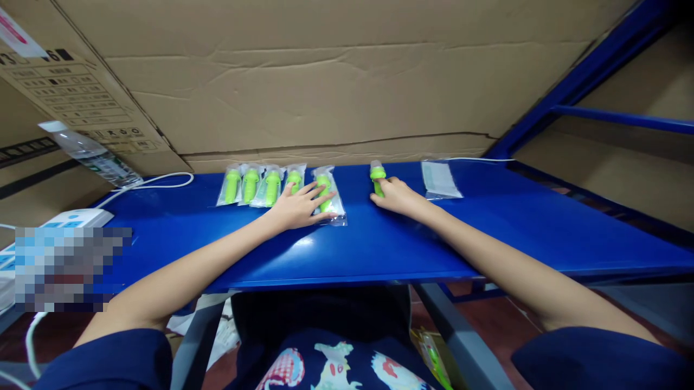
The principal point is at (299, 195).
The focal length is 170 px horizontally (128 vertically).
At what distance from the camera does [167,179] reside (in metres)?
0.504

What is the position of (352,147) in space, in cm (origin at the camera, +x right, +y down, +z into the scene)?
(14.9, -17.8, 47.8)

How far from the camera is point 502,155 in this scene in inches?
19.12

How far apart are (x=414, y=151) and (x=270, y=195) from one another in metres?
0.454

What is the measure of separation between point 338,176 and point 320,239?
0.707ft

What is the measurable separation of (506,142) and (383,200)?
465 mm

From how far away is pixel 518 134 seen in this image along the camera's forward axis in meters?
0.438

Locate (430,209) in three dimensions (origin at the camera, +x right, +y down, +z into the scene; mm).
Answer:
(206, 28, 268)

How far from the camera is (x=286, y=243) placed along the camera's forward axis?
30.4cm

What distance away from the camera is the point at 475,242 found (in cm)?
23.6

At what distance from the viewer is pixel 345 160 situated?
1.678 ft

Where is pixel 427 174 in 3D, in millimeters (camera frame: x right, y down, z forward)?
(337, -72, 449)

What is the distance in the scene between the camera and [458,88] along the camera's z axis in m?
0.374

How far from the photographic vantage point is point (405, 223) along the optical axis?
0.321 meters

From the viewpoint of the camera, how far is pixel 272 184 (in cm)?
42.6

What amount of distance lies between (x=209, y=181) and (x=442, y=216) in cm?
57.3

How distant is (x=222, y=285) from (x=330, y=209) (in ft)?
0.808

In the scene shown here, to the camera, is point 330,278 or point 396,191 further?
point 396,191

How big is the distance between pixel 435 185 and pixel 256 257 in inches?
17.66
